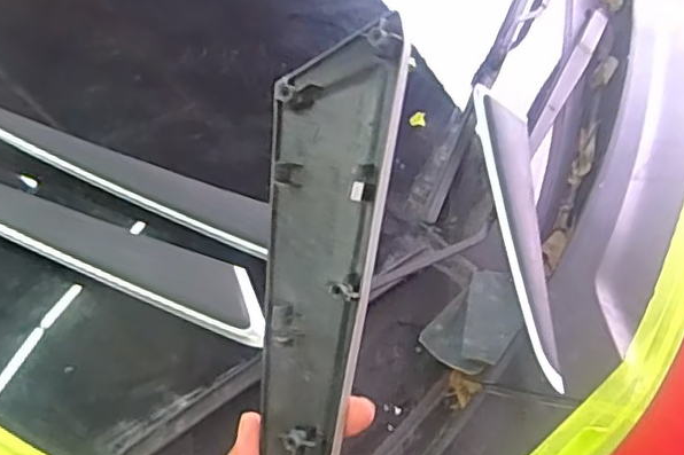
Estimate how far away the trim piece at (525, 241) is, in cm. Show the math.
Endpoints: (505, 105), (546, 381)
Real size ≈ 27.9 cm
Size in pixels = √((546 - 505)² + (381 - 105)²) = 279 px
Focal length ≈ 700 px
Distance from the camera = focal length × real size / size in pixels = 700 × 27.9 / 279 = 70.0 cm
